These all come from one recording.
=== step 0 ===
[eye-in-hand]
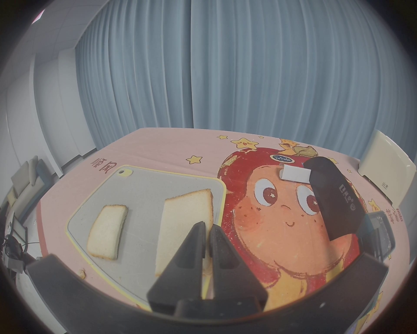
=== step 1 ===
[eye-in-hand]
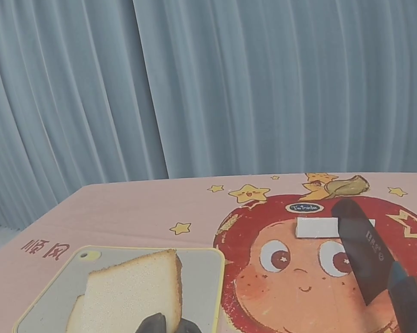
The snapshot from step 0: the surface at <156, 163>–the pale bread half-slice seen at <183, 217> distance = 18.7 cm.
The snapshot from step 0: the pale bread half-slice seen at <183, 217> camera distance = 9.8 cm.
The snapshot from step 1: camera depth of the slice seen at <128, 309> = 8.2 cm.
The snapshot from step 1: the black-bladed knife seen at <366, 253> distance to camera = 20.9 cm.
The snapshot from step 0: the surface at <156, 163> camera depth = 24.7 cm.
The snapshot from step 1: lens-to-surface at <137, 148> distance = 113.7 cm.
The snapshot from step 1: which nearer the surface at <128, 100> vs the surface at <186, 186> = The surface at <186, 186>.
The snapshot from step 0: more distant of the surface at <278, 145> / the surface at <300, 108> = The surface at <300, 108>.
